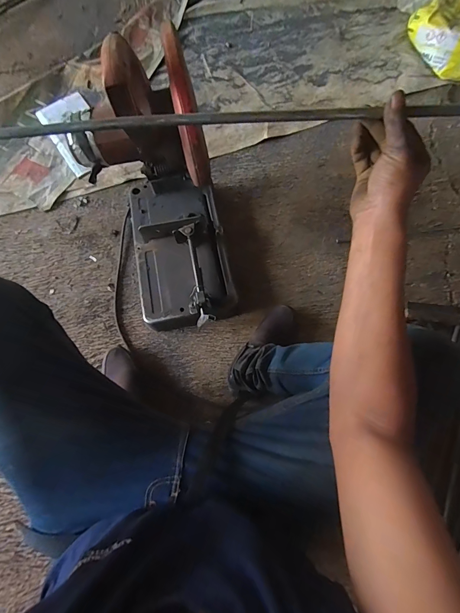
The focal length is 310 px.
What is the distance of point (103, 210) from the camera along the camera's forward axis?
39.70 inches

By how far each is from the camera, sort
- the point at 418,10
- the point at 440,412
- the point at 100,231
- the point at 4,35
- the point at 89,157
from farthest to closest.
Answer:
the point at 4,35, the point at 418,10, the point at 100,231, the point at 440,412, the point at 89,157

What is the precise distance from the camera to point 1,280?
448mm

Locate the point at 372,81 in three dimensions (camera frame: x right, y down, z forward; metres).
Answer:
(0.520, -0.823, 1.129)

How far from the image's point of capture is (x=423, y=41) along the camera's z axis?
43.82 inches

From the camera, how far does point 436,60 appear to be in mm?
1105

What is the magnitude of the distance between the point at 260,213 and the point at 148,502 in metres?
0.82

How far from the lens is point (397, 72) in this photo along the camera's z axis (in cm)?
113.3

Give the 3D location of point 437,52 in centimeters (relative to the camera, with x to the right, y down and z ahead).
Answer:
(73.7, -90.4, 109.7)

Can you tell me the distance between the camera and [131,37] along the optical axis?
1.25 meters

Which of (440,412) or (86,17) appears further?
(86,17)

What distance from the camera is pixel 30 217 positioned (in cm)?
101.5

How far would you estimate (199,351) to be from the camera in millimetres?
843

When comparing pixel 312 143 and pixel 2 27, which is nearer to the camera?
pixel 312 143

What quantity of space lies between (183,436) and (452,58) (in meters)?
1.50

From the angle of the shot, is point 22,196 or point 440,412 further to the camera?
point 22,196

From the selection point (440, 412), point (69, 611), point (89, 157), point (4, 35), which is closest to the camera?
point (69, 611)

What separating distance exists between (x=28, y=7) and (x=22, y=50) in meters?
0.17

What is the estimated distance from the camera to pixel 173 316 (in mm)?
813

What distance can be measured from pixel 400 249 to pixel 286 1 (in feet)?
4.91

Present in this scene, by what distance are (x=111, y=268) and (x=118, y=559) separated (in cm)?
80.0

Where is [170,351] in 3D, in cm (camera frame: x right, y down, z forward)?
(-16.3, 12.3, 84.6)

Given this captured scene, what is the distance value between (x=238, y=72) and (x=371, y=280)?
3.975ft
